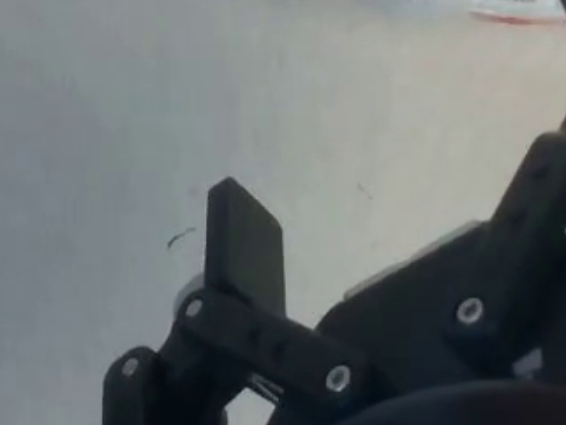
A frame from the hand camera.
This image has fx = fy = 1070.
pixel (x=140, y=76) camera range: 39 centimetres
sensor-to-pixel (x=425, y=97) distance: 40 centimetres
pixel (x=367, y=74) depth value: 39 centimetres
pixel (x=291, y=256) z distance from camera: 45 centimetres
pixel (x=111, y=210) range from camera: 43 centimetres
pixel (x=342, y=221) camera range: 44 centimetres
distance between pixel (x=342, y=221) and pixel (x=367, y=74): 7 centimetres
